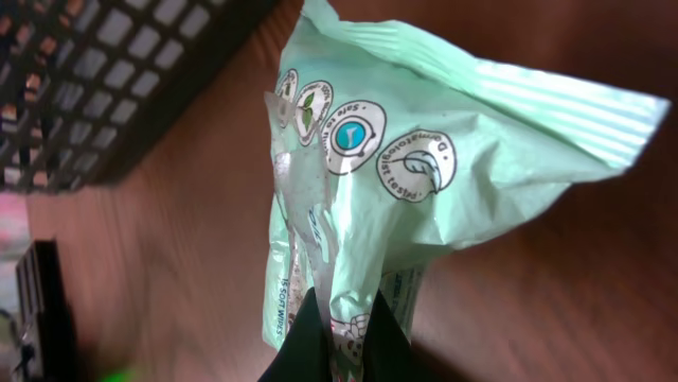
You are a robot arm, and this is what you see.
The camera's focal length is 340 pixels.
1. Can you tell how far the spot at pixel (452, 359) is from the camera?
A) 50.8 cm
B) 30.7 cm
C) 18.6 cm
C) 18.6 cm
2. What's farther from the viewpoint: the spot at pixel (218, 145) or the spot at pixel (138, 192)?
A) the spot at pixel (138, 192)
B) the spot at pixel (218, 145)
A) the spot at pixel (138, 192)
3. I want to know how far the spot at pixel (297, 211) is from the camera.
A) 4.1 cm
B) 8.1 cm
B) 8.1 cm
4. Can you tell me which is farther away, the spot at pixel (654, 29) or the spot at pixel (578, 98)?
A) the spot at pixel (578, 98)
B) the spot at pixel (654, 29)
B) the spot at pixel (654, 29)
